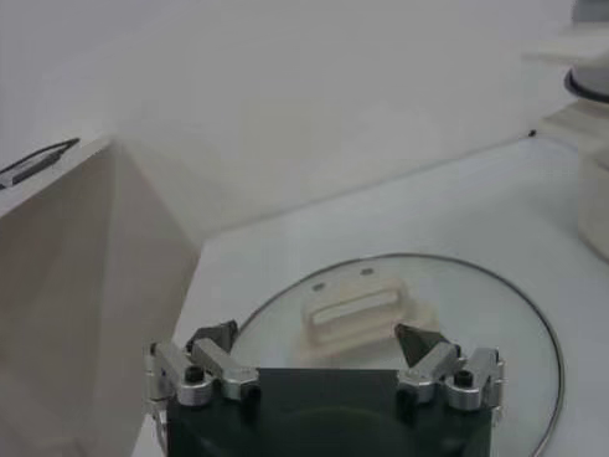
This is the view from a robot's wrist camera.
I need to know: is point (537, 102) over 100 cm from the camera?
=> no
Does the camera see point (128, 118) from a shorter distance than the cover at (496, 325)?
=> no
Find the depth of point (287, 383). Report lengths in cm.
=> around 15.5 cm
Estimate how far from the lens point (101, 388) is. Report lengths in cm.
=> around 78.0 cm
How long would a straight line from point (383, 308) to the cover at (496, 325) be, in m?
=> around 0.094 m
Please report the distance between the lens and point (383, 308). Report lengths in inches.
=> around 12.8 in
